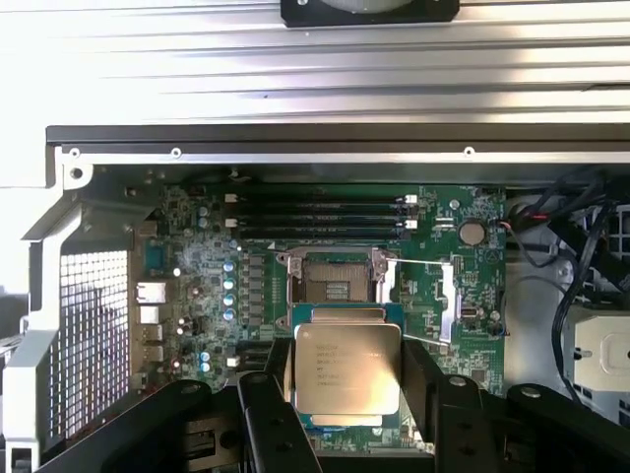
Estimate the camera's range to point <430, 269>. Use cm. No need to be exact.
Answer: Around 33 centimetres
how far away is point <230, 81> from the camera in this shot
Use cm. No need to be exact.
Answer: Around 36 centimetres
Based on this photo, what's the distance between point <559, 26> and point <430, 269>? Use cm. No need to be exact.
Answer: Around 25 centimetres
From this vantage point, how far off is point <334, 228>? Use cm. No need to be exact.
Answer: Around 33 centimetres
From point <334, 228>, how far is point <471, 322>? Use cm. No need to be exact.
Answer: Around 14 centimetres
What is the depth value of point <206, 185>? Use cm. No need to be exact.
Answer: Around 33 centimetres
